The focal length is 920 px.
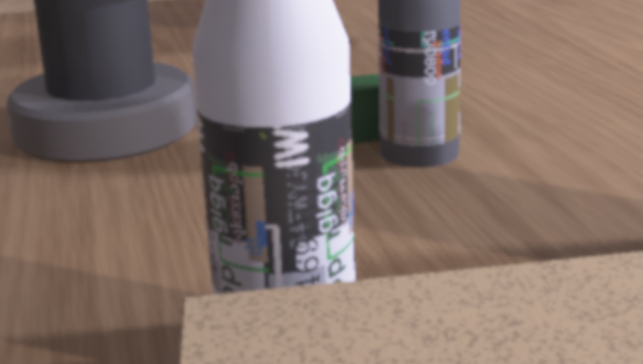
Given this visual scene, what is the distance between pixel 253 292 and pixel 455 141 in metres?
0.289

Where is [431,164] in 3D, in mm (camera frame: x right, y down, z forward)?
(70, -11, 590)

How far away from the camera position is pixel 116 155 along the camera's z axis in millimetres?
618

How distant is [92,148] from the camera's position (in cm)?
61.3

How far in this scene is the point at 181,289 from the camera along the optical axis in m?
0.465

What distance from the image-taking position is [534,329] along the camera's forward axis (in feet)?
1.007

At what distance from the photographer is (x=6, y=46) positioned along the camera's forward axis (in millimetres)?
902

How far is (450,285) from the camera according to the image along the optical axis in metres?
0.335

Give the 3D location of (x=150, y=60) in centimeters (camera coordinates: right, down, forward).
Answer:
(-11.9, -8.5, 64.8)

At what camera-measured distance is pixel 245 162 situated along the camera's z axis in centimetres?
34.6

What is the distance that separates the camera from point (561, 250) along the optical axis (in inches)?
19.00

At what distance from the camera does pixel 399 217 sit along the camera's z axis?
52.7 centimetres

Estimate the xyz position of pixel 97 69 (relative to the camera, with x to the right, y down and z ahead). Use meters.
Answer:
(-0.148, -0.075, 0.620)
